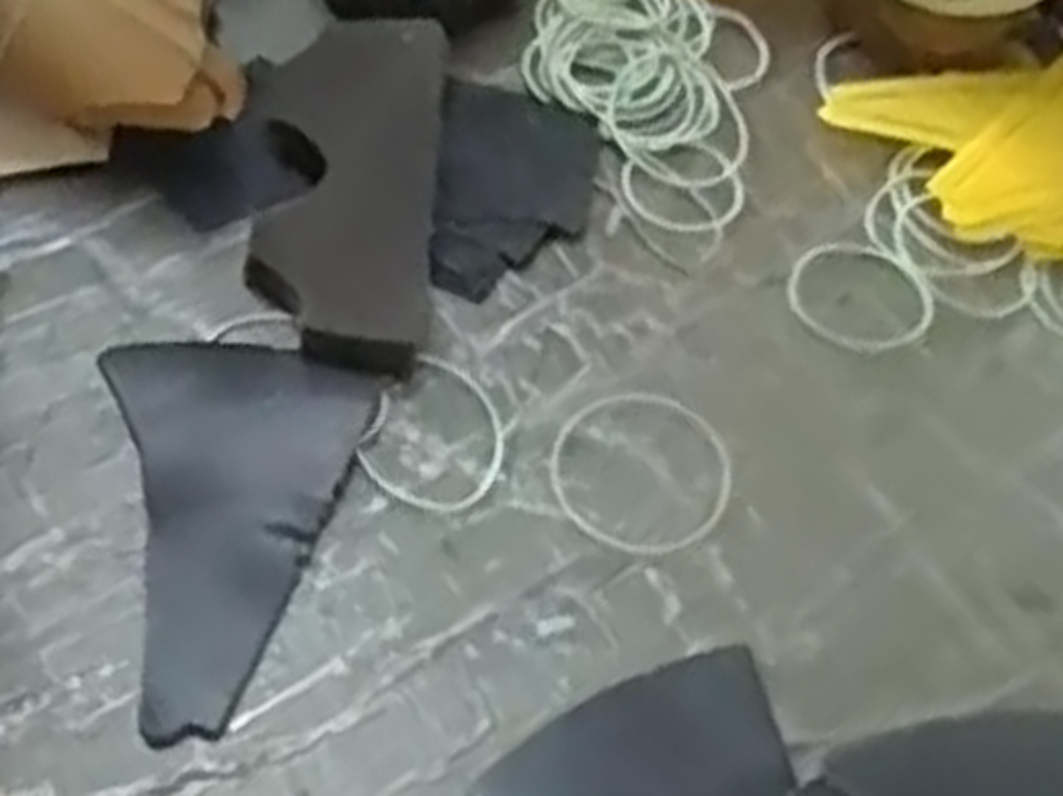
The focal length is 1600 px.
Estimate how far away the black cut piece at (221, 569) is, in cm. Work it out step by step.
Opposite edges: (216, 343), (216, 740)
True size ≈ 11.5 cm
Size in pixels = 740 - 343 = 397 px
Depth = focal length × true size / size in pixels = 1600 × 11.5 / 397 = 46.3 cm
